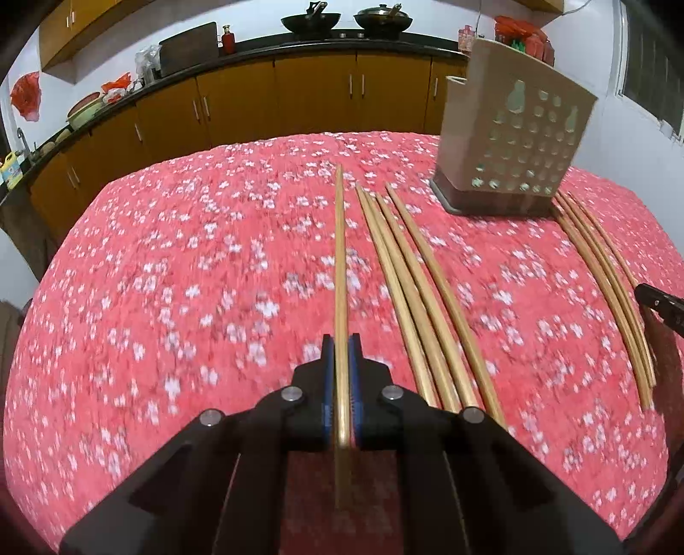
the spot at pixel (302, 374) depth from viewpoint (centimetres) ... 8.7
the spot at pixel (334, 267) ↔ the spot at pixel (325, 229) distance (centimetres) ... 3.7
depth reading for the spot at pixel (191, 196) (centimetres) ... 22.9
